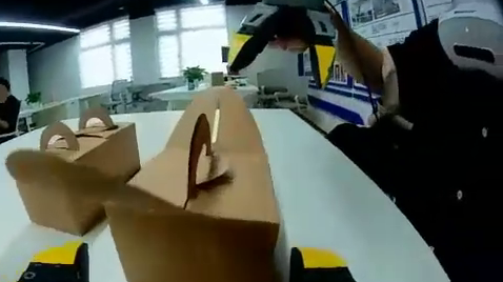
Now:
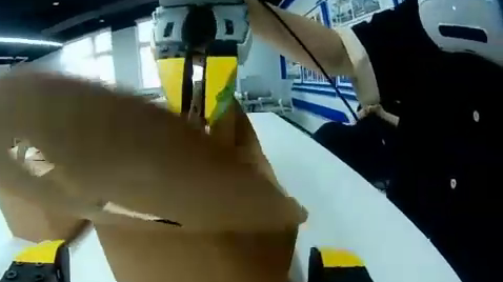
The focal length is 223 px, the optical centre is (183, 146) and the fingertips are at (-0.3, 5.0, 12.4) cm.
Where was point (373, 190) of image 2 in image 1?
[381, 195]
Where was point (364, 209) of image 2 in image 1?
[371, 212]
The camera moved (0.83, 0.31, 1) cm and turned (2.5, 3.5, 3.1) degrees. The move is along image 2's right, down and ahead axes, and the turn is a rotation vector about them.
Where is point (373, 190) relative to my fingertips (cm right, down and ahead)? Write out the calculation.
Match in image 1: (381, 195)
Lens distortion: too large to triangulate
Estimated depth: about 21.0 cm
Right of the camera: about 24.9 cm
Down from the camera: about 5.8 cm
Offset = (right, down, depth) - fingertips = (24.9, 5.8, 21.0) - (-0.3, 5.0, 12.4) = (25.2, 0.8, 8.6) cm
Between the fingers? no
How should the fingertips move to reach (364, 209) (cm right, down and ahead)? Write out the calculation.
Match in image 1: (371, 212)
Lens distortion: too large to triangulate
Estimated depth: about 18.3 cm
Right of the camera: about 20.5 cm
Down from the camera: about 7.2 cm
Offset = (right, down, depth) - fingertips = (20.5, 7.2, 18.3) - (-0.3, 5.0, 12.4) = (20.8, 2.2, 5.9) cm
Between the fingers? no
